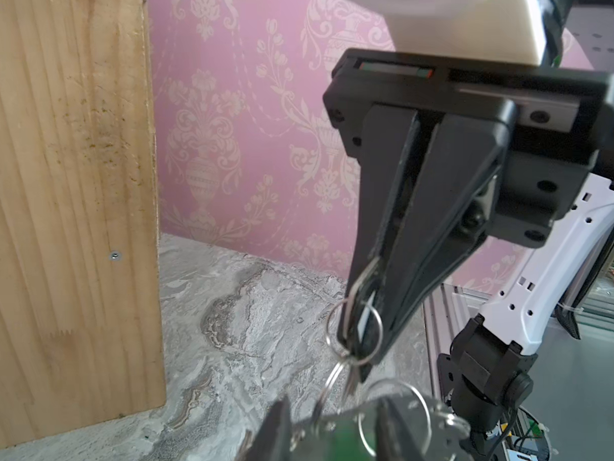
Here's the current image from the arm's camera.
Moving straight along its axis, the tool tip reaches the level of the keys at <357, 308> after 23 mm.
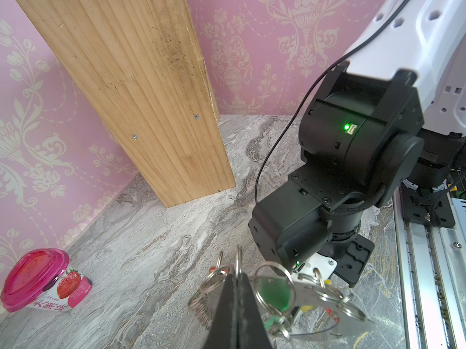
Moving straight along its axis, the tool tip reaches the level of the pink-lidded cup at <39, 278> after 164 mm.
